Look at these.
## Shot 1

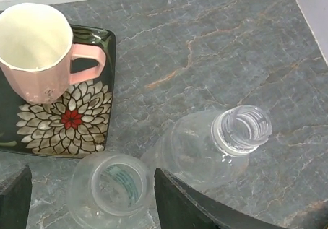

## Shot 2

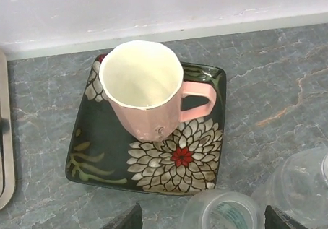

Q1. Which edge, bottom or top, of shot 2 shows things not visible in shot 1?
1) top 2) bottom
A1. 1

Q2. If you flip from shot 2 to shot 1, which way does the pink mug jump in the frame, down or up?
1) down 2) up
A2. 2

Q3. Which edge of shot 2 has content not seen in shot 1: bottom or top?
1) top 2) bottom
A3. 1

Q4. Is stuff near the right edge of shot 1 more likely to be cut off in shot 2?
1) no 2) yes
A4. 2

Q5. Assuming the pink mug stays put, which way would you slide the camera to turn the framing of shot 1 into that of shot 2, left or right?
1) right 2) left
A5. 2

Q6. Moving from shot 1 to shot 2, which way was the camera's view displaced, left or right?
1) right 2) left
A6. 2

